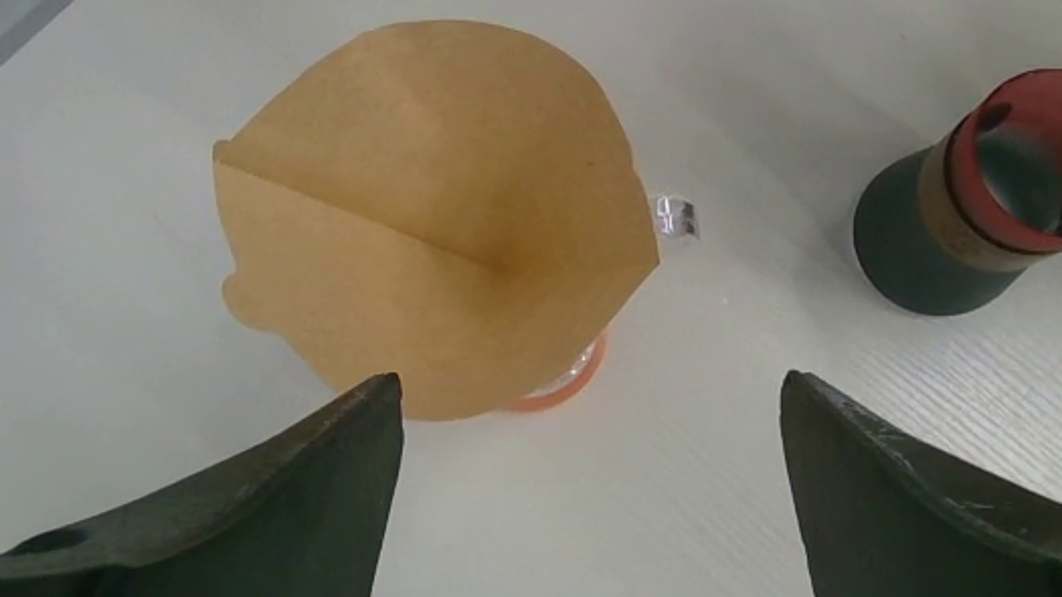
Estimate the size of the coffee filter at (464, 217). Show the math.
Real span ~ 11.1 cm
Endpoints: (224, 237), (648, 203)
Apparent span = sqrt((648 - 224)**2 + (237 - 203)**2) = 425 px
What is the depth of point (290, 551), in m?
0.096
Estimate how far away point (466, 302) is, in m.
0.264
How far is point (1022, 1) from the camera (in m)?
0.461
